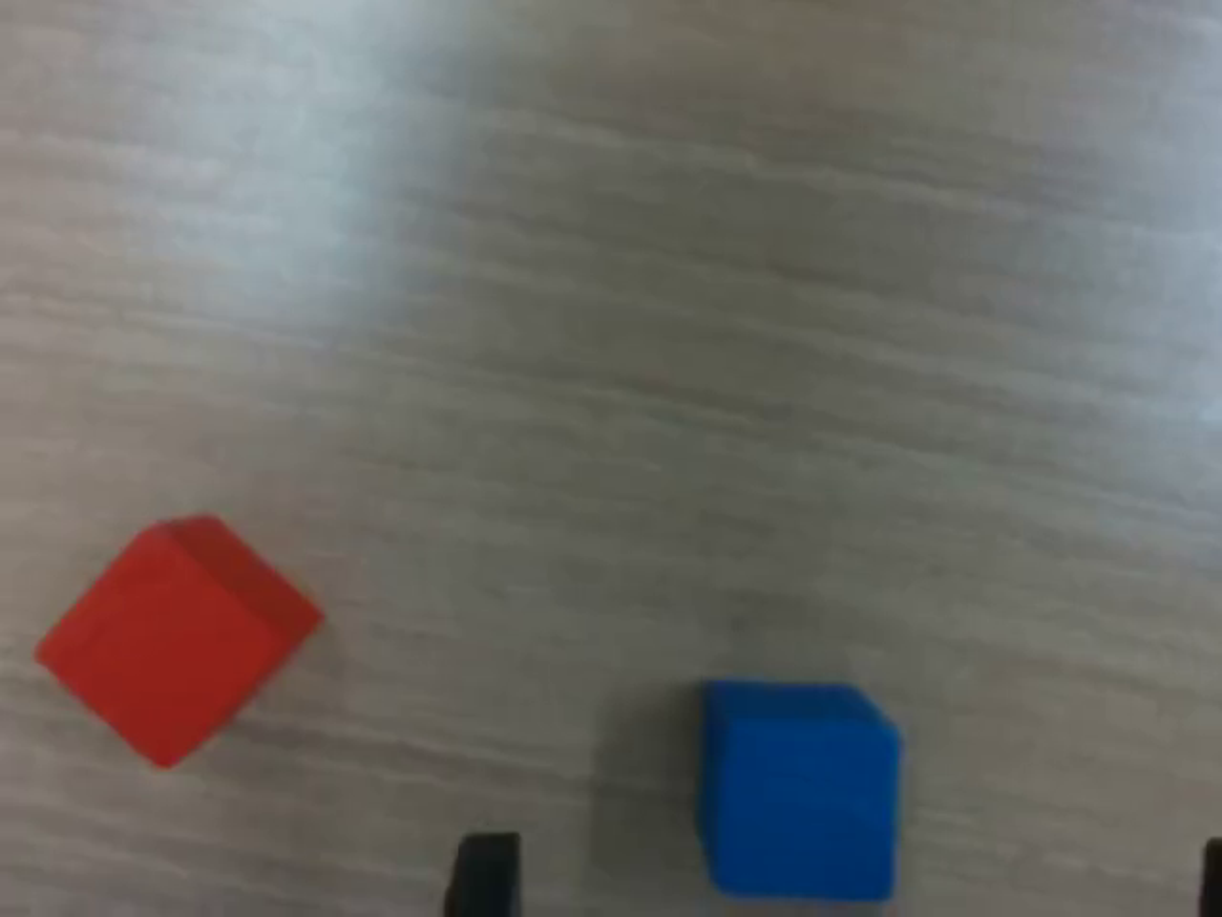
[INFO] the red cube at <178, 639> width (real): 3.3cm
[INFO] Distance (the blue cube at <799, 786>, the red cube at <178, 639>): 9.0cm
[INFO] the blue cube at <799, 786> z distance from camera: 16.7cm
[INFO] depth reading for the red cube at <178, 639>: 16.6cm
